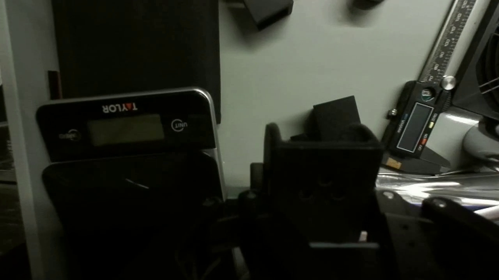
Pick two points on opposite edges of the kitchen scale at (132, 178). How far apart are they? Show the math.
True size ≈ 15.2 cm
Edges: (49, 196), (222, 179)
Size in the image = √((222 - 49)² + (196 - 179)²) = 174 px
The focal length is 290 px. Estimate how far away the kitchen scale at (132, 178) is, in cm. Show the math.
Depth = focal length × true size / size in the image = 290 × 15.2 / 174 = 25.3 cm
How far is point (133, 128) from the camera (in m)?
0.238
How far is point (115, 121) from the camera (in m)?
0.237
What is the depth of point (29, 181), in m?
0.241
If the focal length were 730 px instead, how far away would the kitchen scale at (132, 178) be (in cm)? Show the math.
Depth = focal length × true size / size in the image = 730 × 15.2 / 174 = 63.8 cm
